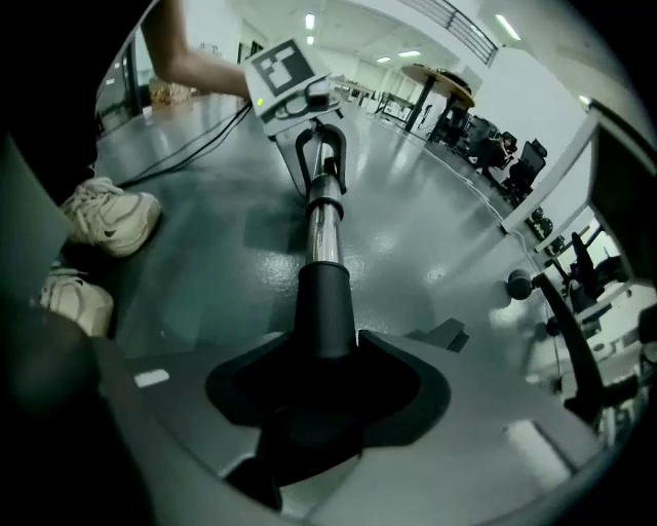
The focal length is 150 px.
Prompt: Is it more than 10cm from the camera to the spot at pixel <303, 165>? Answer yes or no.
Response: yes

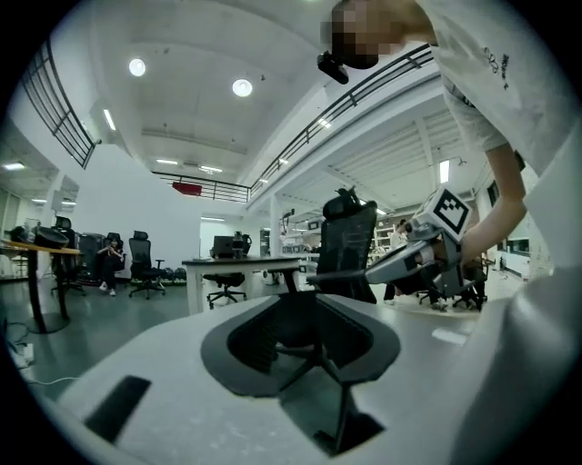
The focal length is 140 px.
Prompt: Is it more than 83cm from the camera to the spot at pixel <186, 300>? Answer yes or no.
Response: yes

